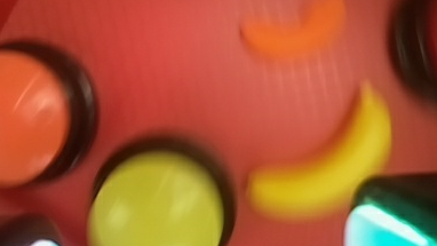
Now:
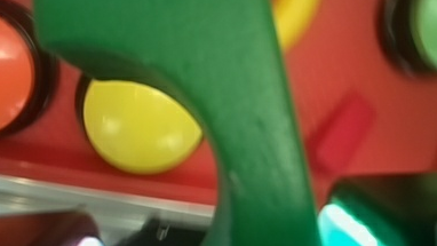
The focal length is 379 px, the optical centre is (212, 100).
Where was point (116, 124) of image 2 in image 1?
[124, 217]
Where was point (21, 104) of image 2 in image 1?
[46, 160]
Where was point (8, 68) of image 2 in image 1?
[45, 123]
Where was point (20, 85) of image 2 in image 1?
[50, 142]
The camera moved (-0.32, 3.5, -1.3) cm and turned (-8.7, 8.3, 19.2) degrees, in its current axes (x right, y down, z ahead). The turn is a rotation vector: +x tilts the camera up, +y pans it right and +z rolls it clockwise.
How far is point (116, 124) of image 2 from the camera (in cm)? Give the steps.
Match in image 1: (124, 217)
Lens distortion: small
With the camera's turn undone = (124, 217) rotated by (8.7, -8.3, -19.2) degrees = (104, 191)
Disparity in y = 191 - 124 = 67 px
Pixels from centre = 191 - 100 = 91 px
Depth = (focal length * move down - pixels from centre * move ahead) / disparity = (379 * 3.5 - 91 * (-1.3)) / 67 = (1326.5 - (-118.3)) / 67 = 1444.8 / 67 = 21.6 cm
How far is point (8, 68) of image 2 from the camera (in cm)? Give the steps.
Match in image 1: (45, 123)
Lens distortion: too large to triangulate
Depth ~ 20.0 cm
